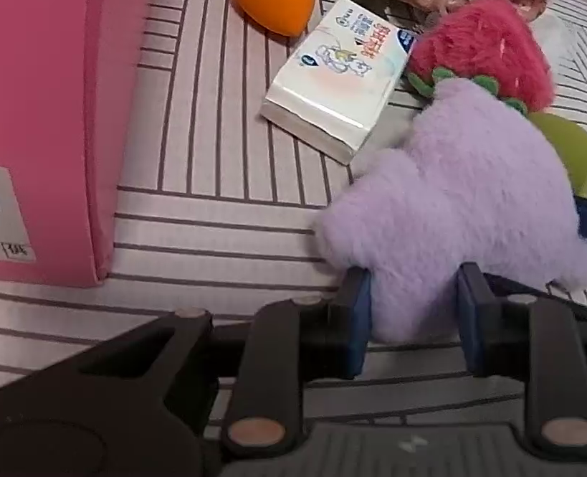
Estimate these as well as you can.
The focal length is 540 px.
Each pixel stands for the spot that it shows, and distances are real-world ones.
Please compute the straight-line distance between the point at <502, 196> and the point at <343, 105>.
About 2.7 in.
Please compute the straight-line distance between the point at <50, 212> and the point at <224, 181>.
About 3.1 in.
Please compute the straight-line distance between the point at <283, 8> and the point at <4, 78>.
About 6.4 in.
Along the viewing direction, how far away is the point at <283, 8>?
About 8.6 in.
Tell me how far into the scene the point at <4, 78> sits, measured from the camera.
About 3.1 in.
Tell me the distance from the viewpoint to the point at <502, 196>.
About 6.3 in.
